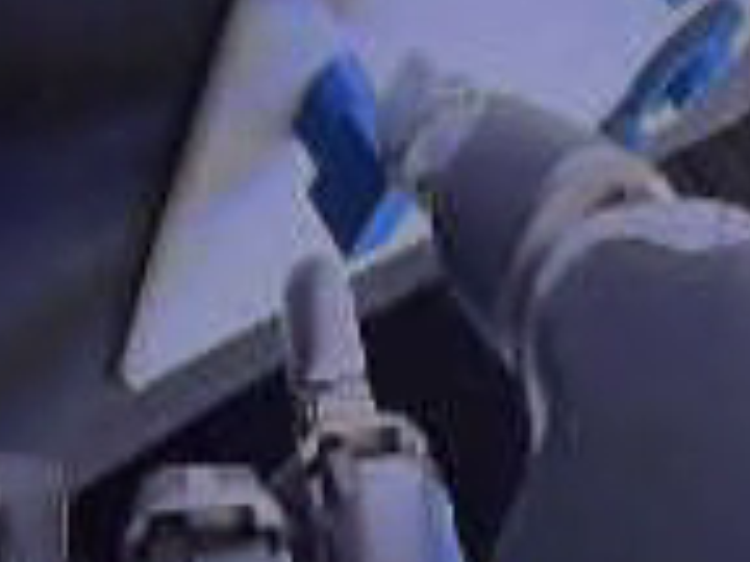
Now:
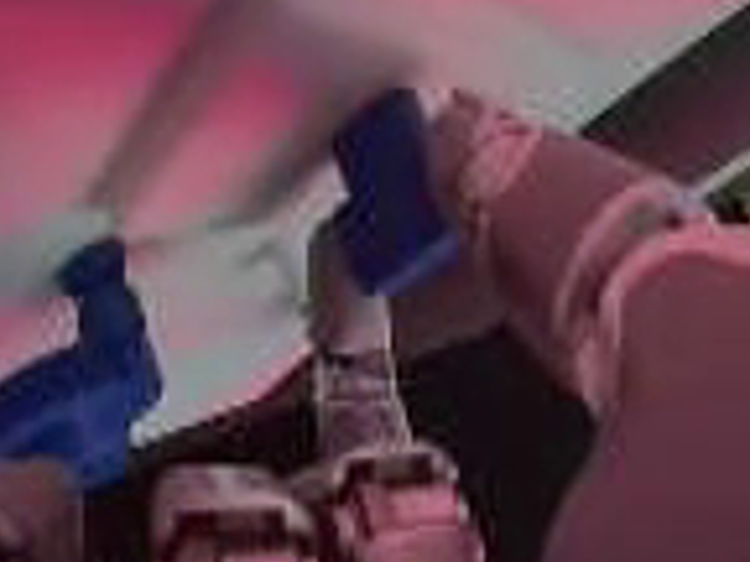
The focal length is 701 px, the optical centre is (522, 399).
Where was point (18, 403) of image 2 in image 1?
[694, 37]
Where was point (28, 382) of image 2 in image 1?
[697, 25]
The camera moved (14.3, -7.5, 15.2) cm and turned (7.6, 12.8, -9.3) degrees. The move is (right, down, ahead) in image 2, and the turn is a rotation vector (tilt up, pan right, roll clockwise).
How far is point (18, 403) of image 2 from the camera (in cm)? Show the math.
In image 1: (694, 37)
Lens distortion: too large to triangulate
Estimated depth ≈ 14.1 cm
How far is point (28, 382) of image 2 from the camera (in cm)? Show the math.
In image 1: (697, 25)
Lens distortion: too large to triangulate
Estimated depth ≈ 14.3 cm
